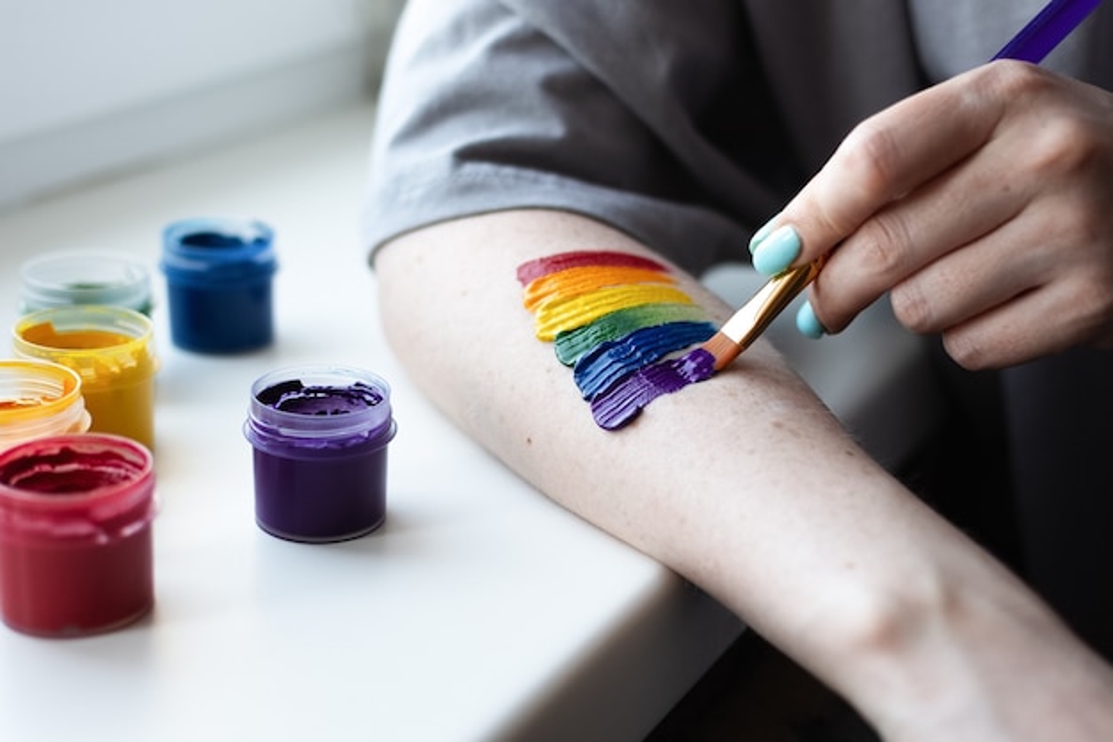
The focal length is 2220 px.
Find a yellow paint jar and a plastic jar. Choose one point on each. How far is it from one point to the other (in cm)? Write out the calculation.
Yellow paint jar: at (100, 362), depth ≈ 56.3 cm
Plastic jar: at (320, 452), depth ≈ 53.9 cm
Offset across the image ≈ 6.2 cm
Depth offset = 56.3 - 53.9 = 2.4 cm
Total distance = √(offset across the image² + depth offset²) = √(6.2² + 2.4²) = 6.6 cm
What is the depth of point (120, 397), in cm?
56.5
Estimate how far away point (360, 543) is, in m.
0.55
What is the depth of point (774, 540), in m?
0.51
